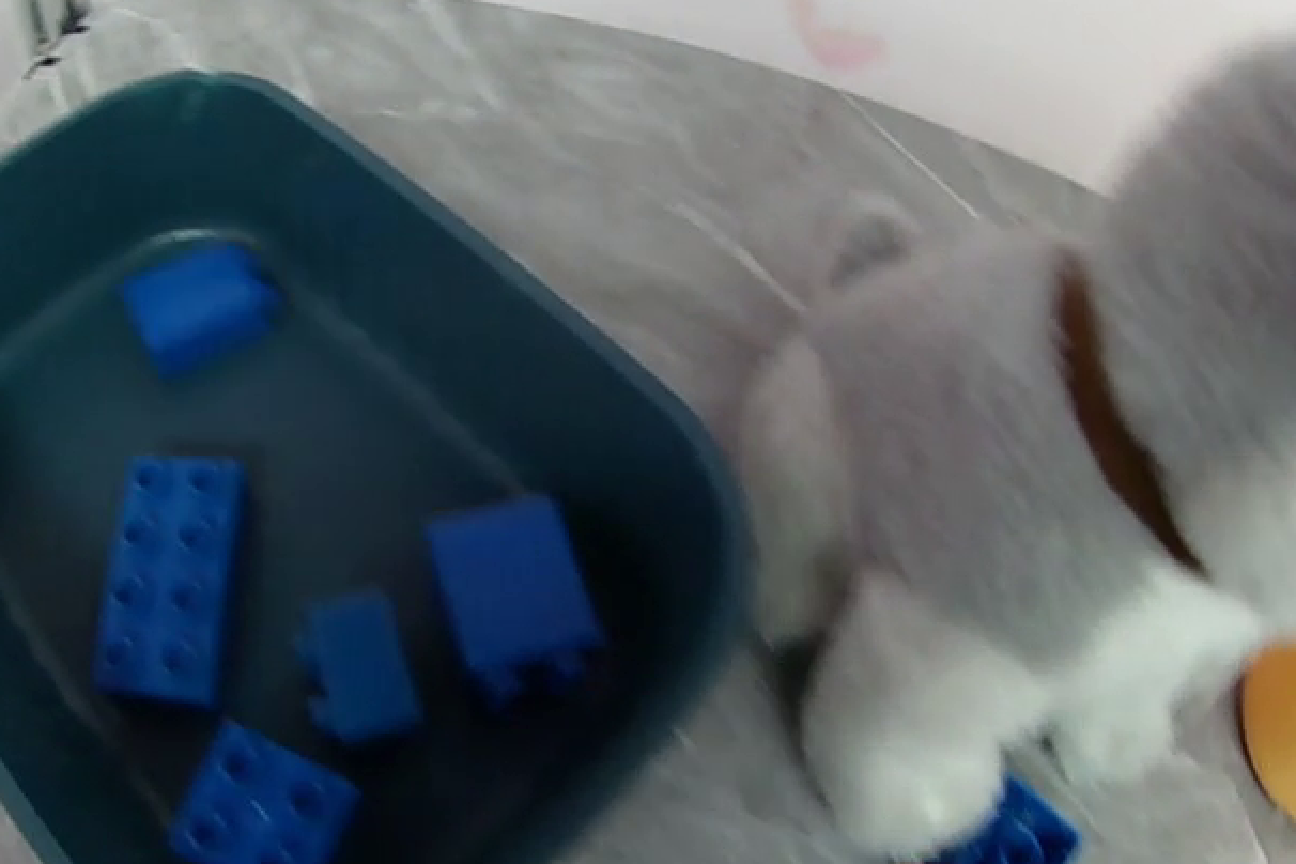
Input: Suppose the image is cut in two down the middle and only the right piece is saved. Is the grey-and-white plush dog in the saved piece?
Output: yes
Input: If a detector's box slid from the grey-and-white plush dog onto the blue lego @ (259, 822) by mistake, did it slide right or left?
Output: left
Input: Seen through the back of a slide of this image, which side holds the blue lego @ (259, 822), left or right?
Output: right
